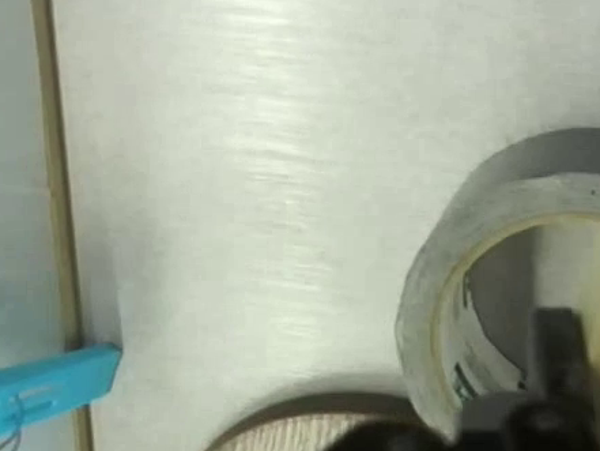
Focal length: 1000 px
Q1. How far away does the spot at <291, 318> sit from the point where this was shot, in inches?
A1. 13.9 inches

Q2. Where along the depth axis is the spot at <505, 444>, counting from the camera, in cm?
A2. 12.0 centimetres

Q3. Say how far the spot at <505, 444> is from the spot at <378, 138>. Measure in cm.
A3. 20.8 centimetres

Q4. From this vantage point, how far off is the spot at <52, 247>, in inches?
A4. 14.6 inches

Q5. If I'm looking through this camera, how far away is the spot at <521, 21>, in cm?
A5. 29.3 centimetres

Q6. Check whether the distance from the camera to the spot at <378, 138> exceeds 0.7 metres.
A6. No

